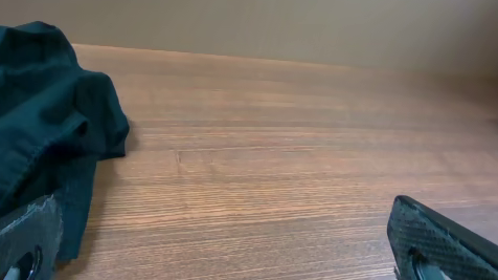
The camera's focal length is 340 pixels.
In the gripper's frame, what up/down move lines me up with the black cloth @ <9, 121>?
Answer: down: 0.056 m
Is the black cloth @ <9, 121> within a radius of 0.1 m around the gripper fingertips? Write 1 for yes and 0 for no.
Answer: 0
